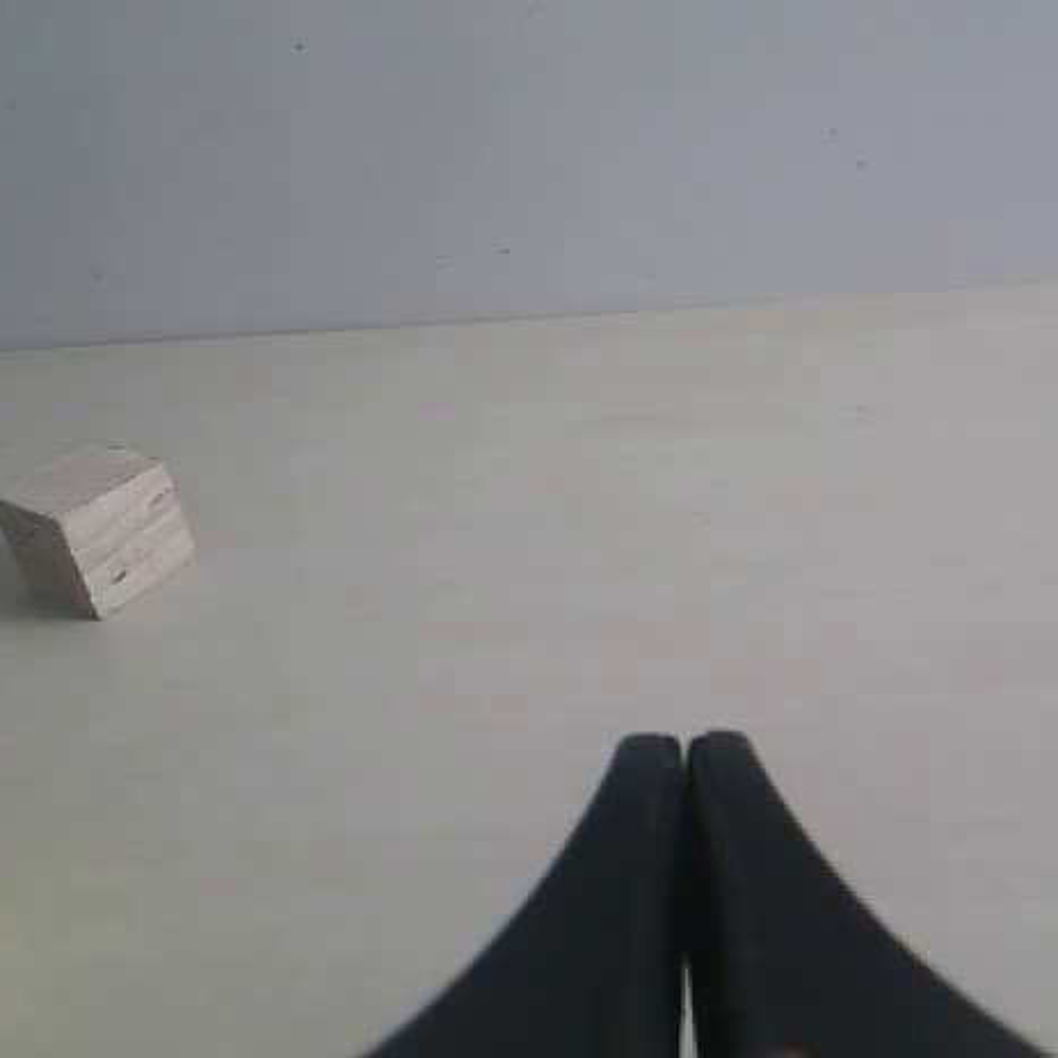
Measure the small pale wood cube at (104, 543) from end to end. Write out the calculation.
Real size ≈ 6.4 cm
Endpoints: (61, 457), (132, 598)
Size in pixels = sqrt((132 - 61)^2 + (598 - 457)^2) = 158 px
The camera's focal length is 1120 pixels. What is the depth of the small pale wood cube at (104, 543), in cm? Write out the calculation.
Distance = focal length * real size / size in pixels = 1120 * 6.4 / 158 = 45.4 cm
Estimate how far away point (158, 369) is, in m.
0.659
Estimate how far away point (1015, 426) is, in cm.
54.5
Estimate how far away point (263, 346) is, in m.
0.676
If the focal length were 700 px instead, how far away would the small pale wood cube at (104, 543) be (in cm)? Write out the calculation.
Distance = focal length * real size / size in pixels = 700 * 6.4 / 158 = 28.4 cm
